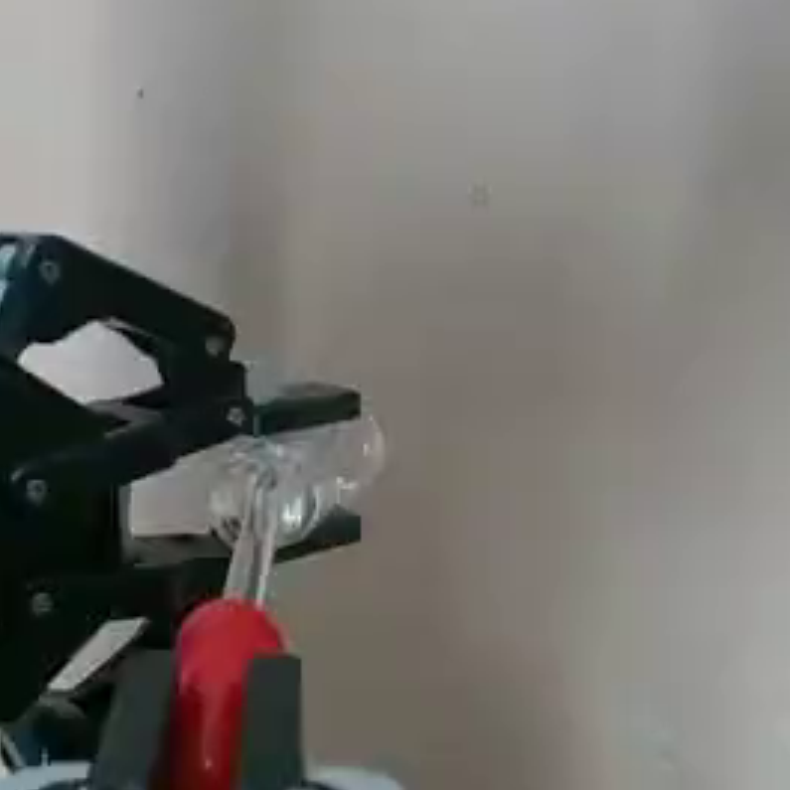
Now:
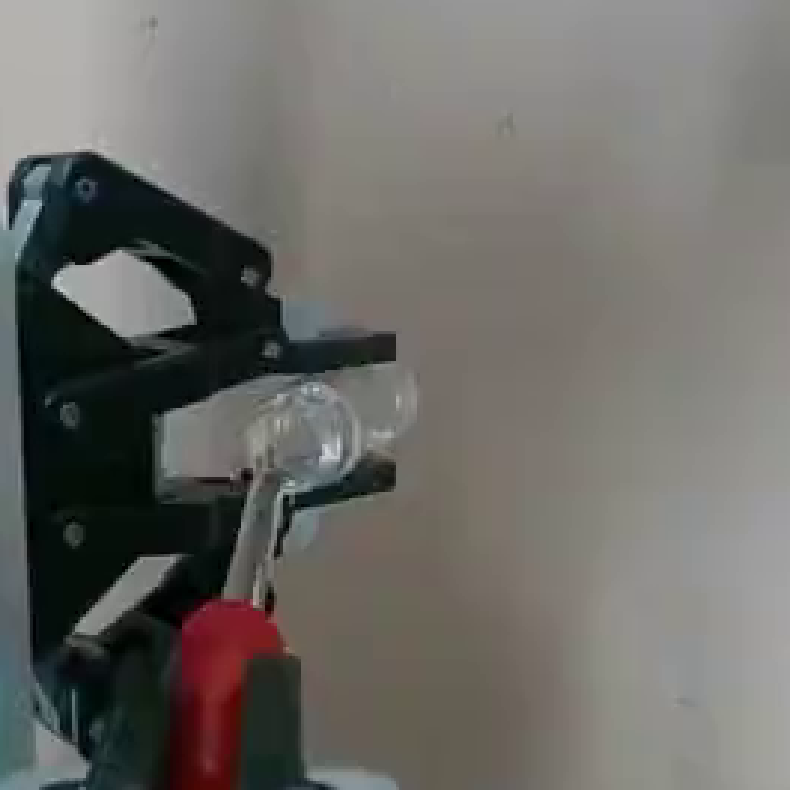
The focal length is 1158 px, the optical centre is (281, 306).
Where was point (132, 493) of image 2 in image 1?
[96, 563]
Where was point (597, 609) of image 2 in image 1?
[583, 654]
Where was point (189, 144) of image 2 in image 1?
[175, 202]
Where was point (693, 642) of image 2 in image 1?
[677, 685]
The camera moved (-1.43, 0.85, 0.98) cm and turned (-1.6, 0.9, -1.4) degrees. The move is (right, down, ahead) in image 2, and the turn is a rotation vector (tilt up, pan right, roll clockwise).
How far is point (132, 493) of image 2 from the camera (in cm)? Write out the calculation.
Same point in image 1: (96, 563)
Lens distortion: small
Without the rotation = (96, 563) rotated by (1.6, -0.9, 1.4) degrees = (73, 525)
Disparity in x = 73 − 132 = -59 px
Pixels from centre = 73 − 281 = -208 px
Depth = (focal length × move right − pixels from centre × move ahead) ÷ disparity = (1158 × (-1.43) − (-208) × 0.98) ÷ (-59) = (-1655.94 − (-203.84)) ÷ (-59) = -1452.1 ÷ (-59) = 24.6 cm
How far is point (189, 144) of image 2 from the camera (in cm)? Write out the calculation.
Same point in image 1: (175, 202)
Lens distortion: small
Without the rotation = (175, 202) rotated by (1.6, -0.9, 1.4) degrees = (159, 166)
Disparity in x = 159 − 189 = -30 px
Pixels from centre = 159 − 281 = -122 px
Depth = (focal length × move right − pixels from centre × move ahead) ÷ disparity = (1158 × (-1.43) − (-122) × 0.98) ÷ (-30) = (-1655.94 − (-119.56)) ÷ (-30) = -1536.38 ÷ (-30) = 51.2 cm
